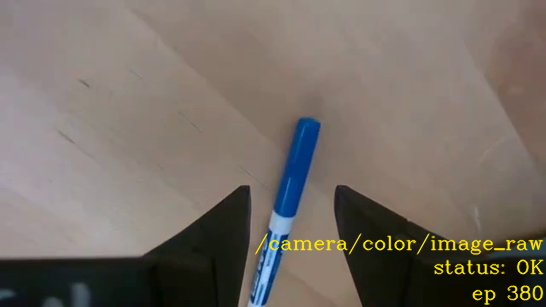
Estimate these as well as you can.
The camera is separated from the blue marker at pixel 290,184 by 121 mm.
